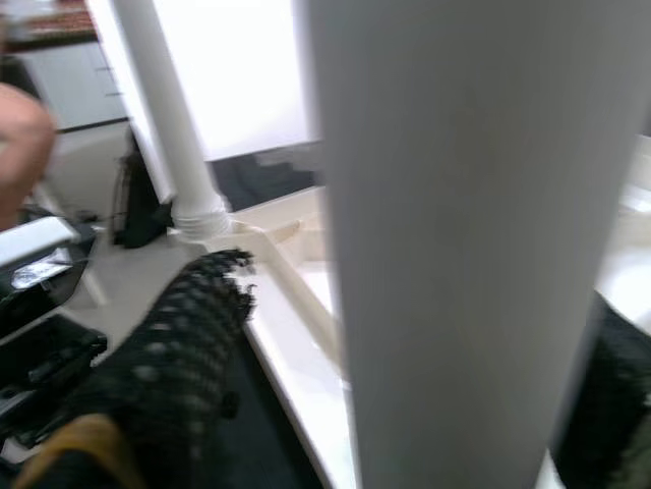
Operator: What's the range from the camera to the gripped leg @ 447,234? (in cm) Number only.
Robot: 4.7
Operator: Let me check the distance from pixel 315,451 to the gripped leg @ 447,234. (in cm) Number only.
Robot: 22.6
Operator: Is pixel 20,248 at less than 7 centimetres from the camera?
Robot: nope
